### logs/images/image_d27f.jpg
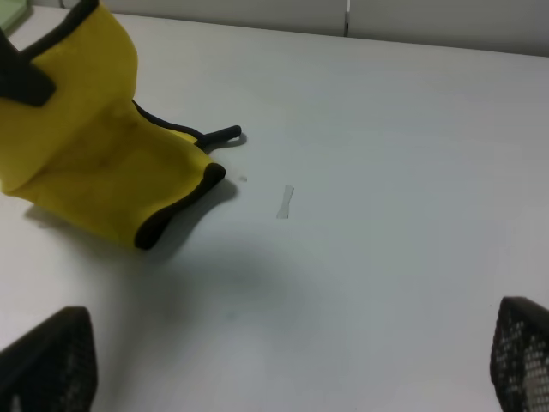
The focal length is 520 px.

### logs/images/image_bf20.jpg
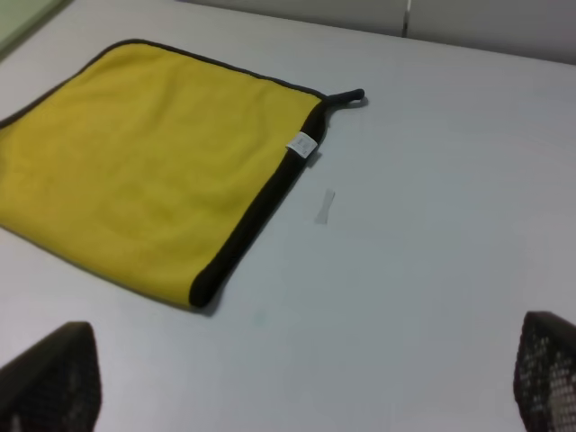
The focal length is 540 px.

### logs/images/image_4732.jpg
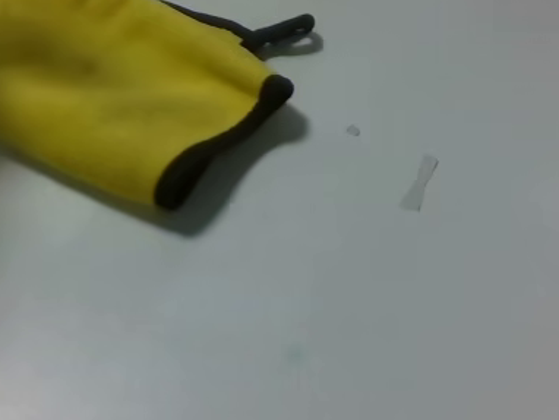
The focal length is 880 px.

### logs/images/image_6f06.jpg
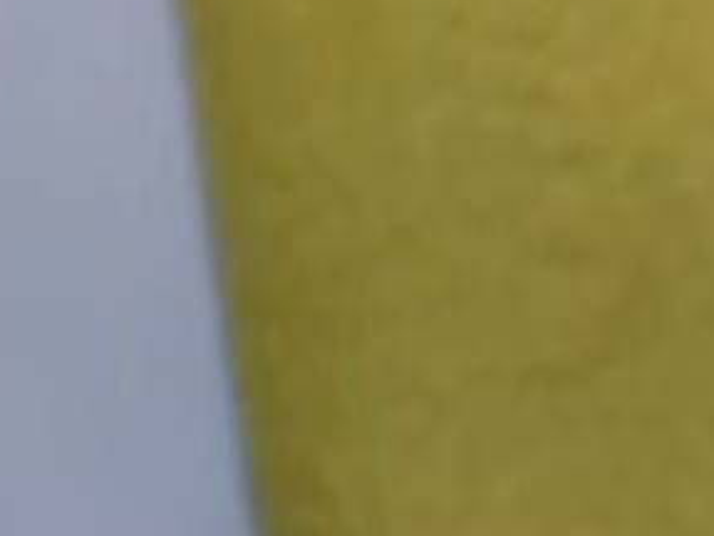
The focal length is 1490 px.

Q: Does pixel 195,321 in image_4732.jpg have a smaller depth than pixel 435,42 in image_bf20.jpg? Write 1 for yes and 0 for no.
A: 1
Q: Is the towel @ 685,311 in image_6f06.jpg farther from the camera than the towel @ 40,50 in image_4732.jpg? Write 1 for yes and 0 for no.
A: 0
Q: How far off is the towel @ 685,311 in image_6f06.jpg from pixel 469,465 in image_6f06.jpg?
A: 1.8 centimeters.
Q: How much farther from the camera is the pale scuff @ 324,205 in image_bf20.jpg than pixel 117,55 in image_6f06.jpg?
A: 38.3 centimeters.
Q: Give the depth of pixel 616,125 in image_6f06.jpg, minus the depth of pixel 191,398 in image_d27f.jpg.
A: -27.1 centimeters.
